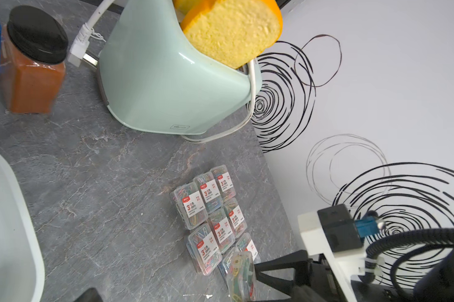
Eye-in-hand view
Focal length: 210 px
need width of the brown bottle
59 mm
Compute the real length of the brown bottle.
102 mm
what is distance of the brown bottle to the camera
177 mm
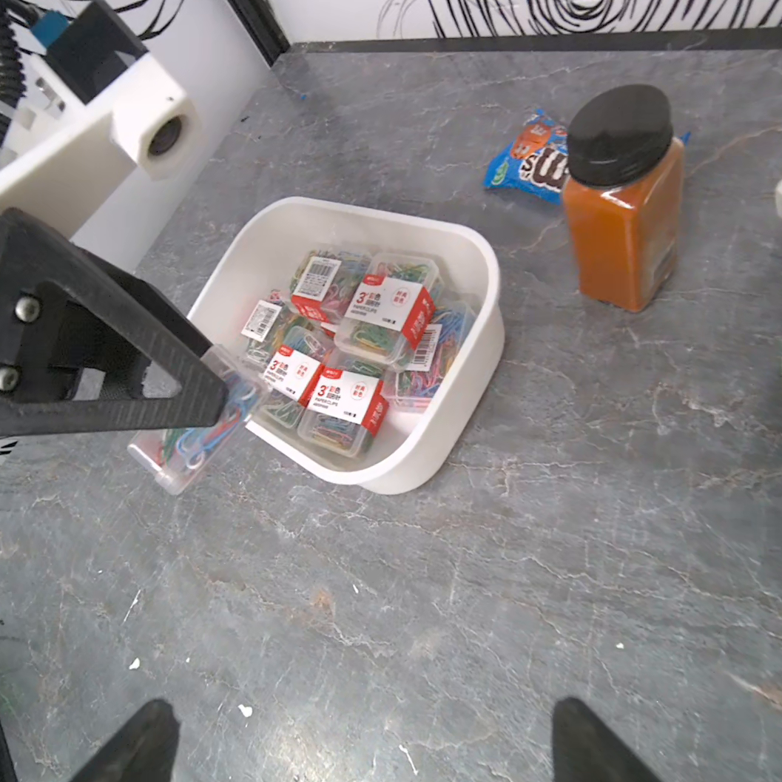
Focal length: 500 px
need width of the amber jar
57 mm
what is distance of the amber jar to the camera
227 mm
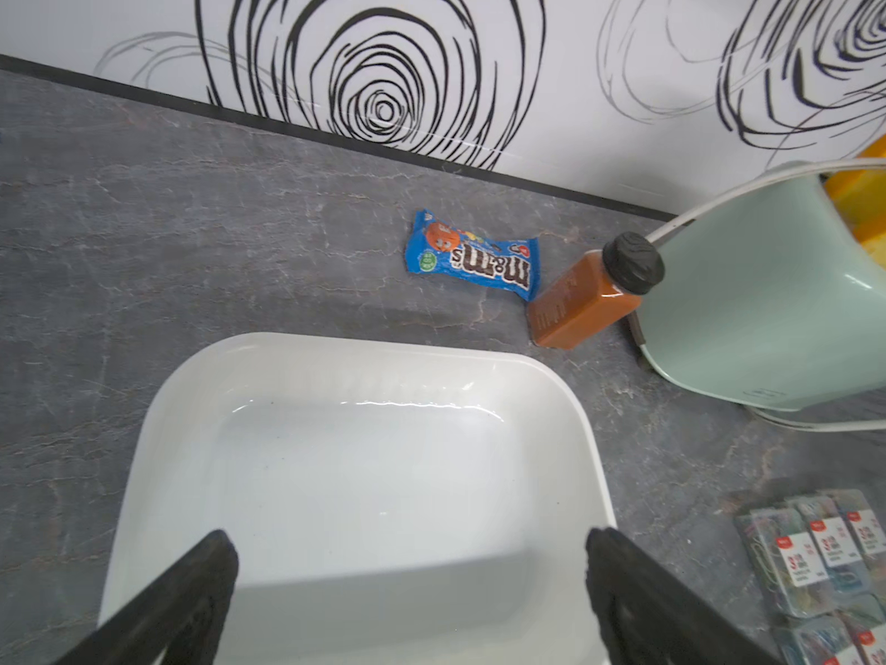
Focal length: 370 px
need width of the amber bottle
52 mm
what is distance of the amber bottle to the camera
272 mm
